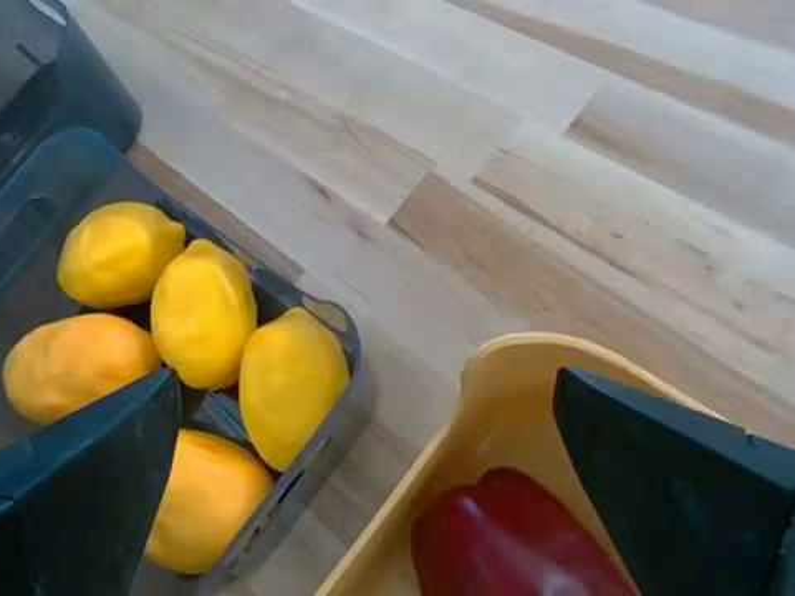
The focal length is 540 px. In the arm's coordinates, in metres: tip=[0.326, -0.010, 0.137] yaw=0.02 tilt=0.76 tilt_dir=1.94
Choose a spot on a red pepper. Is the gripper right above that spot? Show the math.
Red pepper: at (504, 545)
Going straight down, the gripper lands at: (438, 435)
Gap right in the picture ≈ 0.019 m
Gap up in the picture ≈ -0.036 m
Picture right, in the arm's axes = (cos(yaw), sin(yaw)) = (cos(0.02), sin(0.02)) = (1.000, 0.020)
Picture up, in the arm's axes = (-sin(yaw), cos(yaw)) = (-0.020, 1.000)
Move = gap right · picture right + gap up · picture up = 0.019 · (1.000, 0.020) + (-0.036) · (-0.020, 1.000) = (0.020, -0.036) m
Goal = tip + move = (0.326, -0.010) + (0.020, -0.036) = (0.346, -0.046) m
Distance to move = √(0.020² + (-0.036)²) = 0.041 m
Lined up (within 0.02 m)? 0.041 ≥ 0.02, so no
